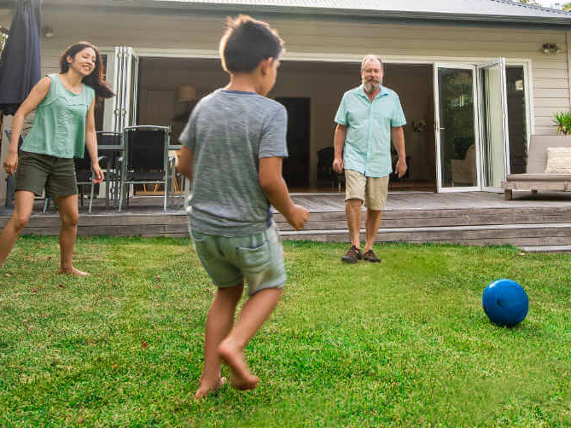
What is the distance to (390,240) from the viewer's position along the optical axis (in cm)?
546

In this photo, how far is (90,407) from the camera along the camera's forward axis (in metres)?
1.82

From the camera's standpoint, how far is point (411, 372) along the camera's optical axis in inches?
78.2

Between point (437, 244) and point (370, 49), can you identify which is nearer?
point (437, 244)

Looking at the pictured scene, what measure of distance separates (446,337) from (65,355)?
1508mm

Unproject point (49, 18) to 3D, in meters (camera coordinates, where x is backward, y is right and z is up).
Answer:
(-8.50, -3.15, 2.68)

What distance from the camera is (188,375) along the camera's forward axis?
2.08m

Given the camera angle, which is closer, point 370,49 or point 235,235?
point 235,235

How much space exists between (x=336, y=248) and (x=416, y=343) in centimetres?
275

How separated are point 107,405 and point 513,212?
5036 millimetres

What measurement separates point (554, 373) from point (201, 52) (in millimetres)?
7947

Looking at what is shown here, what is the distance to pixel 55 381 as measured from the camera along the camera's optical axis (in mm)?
2064

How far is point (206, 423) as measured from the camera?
65.6 inches

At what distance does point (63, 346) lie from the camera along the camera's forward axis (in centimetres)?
248

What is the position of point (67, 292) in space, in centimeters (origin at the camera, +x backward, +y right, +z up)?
(-352, -120, -44)

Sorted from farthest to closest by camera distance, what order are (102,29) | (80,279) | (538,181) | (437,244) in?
(102,29) → (538,181) → (437,244) → (80,279)

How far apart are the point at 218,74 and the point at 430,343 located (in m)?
12.5

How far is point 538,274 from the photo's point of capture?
3.94m

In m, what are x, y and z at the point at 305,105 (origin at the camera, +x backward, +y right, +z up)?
(-14.56, 0.55, 2.73)

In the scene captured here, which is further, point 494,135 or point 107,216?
point 494,135

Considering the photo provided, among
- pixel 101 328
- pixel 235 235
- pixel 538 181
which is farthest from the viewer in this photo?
pixel 538 181

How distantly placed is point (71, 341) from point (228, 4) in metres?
6.43

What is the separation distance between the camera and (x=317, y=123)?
14.6 meters
